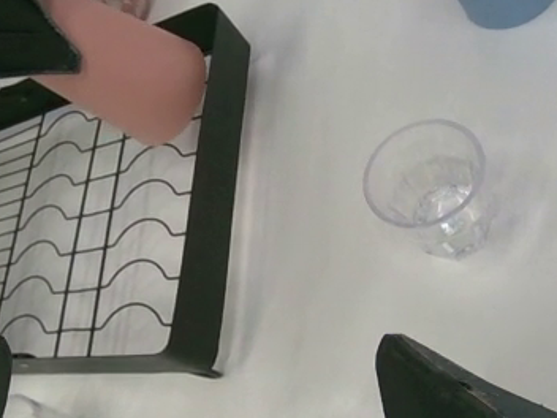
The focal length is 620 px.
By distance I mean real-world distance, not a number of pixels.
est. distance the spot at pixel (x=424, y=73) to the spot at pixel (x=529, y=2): 0.075 m
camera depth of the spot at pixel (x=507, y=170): 0.396 m
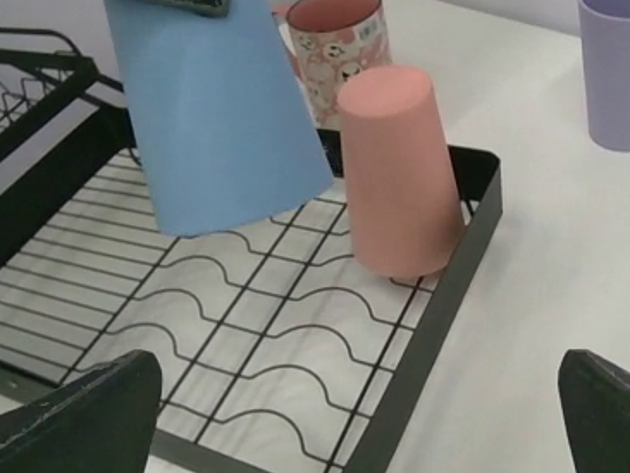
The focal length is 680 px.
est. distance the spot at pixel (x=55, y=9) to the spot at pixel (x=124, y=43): 0.548 m
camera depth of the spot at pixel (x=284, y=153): 0.295 m
